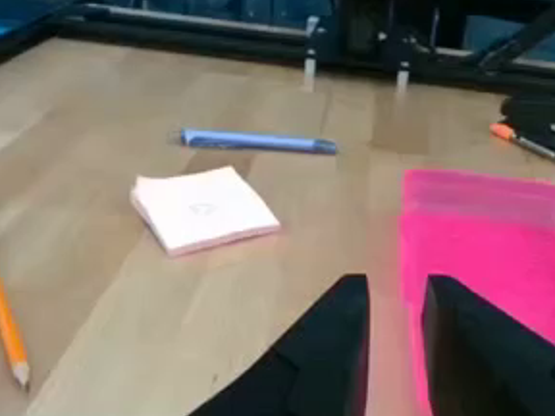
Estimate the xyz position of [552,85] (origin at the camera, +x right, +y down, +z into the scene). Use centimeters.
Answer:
(32.7, -14.6, 71.0)

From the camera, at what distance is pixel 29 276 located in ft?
1.191

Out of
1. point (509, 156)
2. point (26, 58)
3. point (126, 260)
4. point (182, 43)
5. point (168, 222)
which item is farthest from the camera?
point (182, 43)

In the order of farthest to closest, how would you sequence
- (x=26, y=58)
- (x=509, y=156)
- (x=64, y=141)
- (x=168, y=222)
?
(x=26, y=58) → (x=509, y=156) → (x=64, y=141) → (x=168, y=222)

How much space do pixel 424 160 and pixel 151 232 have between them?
24.8 centimetres

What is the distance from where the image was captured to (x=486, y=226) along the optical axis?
0.433m

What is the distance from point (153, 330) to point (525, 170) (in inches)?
14.20

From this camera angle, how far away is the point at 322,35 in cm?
75.8

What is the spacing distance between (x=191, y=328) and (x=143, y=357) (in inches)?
1.19

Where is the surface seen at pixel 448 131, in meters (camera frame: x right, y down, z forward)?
(0.167, -0.074, 0.596)

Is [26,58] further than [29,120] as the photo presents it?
Yes

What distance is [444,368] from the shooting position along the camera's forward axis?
0.286 ft

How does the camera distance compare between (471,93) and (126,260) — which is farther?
(471,93)

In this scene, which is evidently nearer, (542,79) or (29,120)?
(29,120)

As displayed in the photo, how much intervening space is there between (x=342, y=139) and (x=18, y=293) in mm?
310

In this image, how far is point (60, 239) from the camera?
1.298 ft

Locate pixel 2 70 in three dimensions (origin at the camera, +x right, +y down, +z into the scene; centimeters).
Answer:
(-27.4, -13.9, 65.2)

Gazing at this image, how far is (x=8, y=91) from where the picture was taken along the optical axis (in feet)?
1.985

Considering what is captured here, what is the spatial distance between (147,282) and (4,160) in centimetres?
19.2

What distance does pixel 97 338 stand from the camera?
0.321 m

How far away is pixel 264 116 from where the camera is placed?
0.597 meters

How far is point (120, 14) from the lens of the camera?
809 mm

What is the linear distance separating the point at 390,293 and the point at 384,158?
0.191 meters
